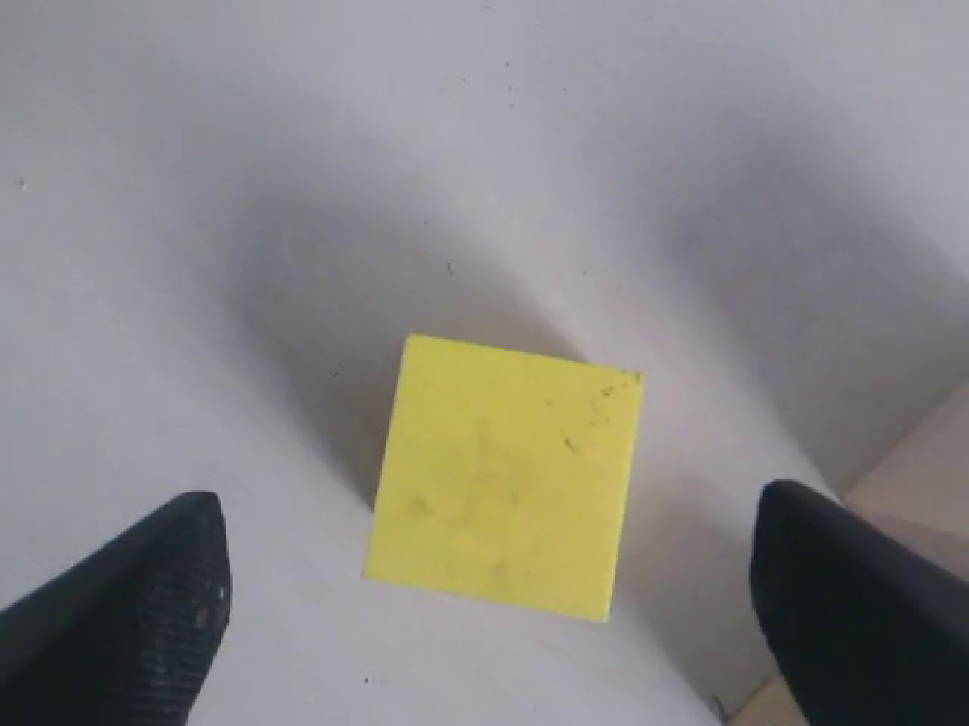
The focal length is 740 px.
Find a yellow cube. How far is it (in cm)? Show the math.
Location: (509, 452)
Edge pixels: (485, 598), (527, 355)
Size in the image = sqrt((527 - 485)^2 + (598 - 355)^2) = 247 px
Real size ≈ 5.8 cm
Distance from the camera = focal length * real size / size in the image = 740 * 5.8 / 247 = 17.4 cm
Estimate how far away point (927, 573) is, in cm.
8.8
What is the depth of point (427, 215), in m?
0.241
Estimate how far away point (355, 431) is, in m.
0.238
